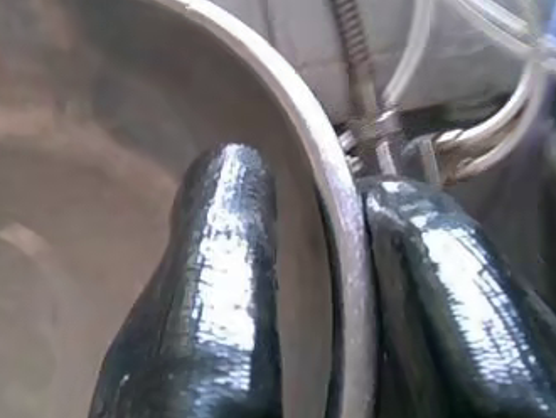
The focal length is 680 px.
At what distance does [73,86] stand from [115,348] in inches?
4.67

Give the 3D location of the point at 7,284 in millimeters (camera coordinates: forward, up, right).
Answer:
(158, -18, -65)

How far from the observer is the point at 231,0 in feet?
1.486

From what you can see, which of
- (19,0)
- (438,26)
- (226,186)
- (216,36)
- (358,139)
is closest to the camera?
(226,186)

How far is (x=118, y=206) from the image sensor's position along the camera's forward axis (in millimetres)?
162

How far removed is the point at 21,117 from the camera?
17.6 centimetres

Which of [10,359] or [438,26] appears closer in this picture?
[10,359]

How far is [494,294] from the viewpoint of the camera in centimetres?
6.8

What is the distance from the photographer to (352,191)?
9.6cm

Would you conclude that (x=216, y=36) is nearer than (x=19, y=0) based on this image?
Yes

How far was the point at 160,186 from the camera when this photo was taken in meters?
0.159

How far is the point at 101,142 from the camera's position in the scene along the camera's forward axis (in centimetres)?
16.9

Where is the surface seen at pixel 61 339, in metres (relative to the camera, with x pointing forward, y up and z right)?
(0.146, -0.028, -0.047)

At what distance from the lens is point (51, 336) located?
0.482ft

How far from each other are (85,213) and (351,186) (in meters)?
0.089

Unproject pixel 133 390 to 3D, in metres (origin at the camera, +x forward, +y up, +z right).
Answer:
(0.059, -0.016, -0.013)

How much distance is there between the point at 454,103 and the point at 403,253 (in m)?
0.405

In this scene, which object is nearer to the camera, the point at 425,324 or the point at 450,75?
the point at 425,324

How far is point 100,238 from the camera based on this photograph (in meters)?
0.159

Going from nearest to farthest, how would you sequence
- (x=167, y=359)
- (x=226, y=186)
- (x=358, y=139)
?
(x=167, y=359)
(x=226, y=186)
(x=358, y=139)

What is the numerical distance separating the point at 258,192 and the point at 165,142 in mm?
76

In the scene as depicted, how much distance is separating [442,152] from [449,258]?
10.43 inches
